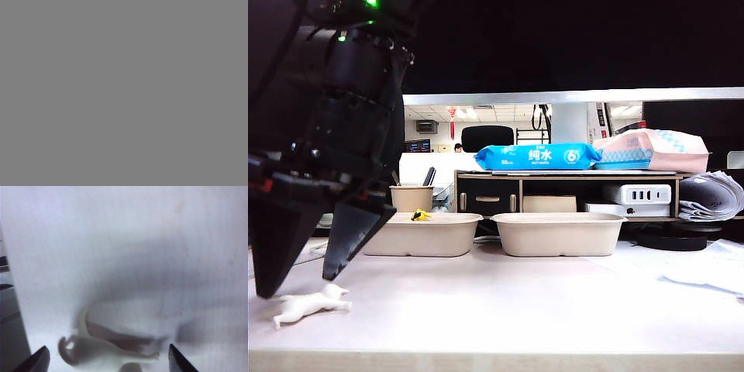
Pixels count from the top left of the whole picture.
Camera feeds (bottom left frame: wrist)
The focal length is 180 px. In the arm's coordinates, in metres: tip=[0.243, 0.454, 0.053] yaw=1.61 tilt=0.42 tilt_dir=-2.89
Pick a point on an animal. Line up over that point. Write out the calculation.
Animal: pixel (101, 350)
Going straight down, the gripper lands at: (114, 333)
Offset right in the picture ≈ -0.007 m
Offset up in the picture ≈ -0.007 m
Picture right, in the arm's axes = (cos(yaw), sin(yaw)) = (cos(1.61), sin(1.61)) = (-0.039, 0.999)
Picture up, in the arm's axes = (-sin(yaw), cos(yaw)) = (-0.999, -0.039)
Move = offset right · picture right + offset up · picture up = -0.007 · (-0.039, 0.999) + (-0.007) · (-0.999, -0.039) = (0.007, -0.007) m
Goal = tip + move = (0.243, 0.454) + (0.007, -0.007) = (0.250, 0.447) m
Distance to move = √(0.007² + (-0.007)²) = 0.010 m
Lined up before moving (within 0.02 m)? 0.010 < 0.02, so yes
